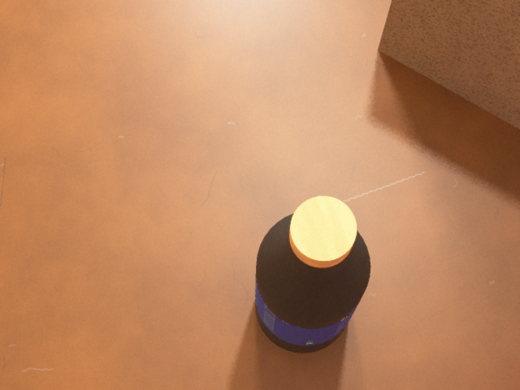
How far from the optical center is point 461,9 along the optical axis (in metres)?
0.708

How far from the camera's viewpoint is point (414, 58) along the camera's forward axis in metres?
0.810

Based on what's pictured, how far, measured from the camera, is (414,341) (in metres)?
0.786

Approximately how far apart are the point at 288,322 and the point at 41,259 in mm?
201

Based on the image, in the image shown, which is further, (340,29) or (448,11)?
(340,29)

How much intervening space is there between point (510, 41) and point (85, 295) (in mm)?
304

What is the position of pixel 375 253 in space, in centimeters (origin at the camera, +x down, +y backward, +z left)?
(3.7, -79.9, -7.4)

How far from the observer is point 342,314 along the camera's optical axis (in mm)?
649

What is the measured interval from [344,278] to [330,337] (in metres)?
0.120

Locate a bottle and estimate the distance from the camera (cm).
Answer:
(310, 275), 60.1 cm

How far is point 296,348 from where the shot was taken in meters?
0.761

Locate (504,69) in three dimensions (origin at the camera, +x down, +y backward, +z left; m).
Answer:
(-0.075, -0.749, -0.146)

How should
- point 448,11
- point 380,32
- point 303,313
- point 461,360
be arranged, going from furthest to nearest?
point 380,32, point 461,360, point 448,11, point 303,313

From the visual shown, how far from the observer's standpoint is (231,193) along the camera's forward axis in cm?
80.7

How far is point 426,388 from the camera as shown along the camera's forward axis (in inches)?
30.66

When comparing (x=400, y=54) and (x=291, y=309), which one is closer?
(x=291, y=309)

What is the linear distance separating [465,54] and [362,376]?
0.208m

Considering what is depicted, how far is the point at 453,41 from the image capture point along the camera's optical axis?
2.468ft
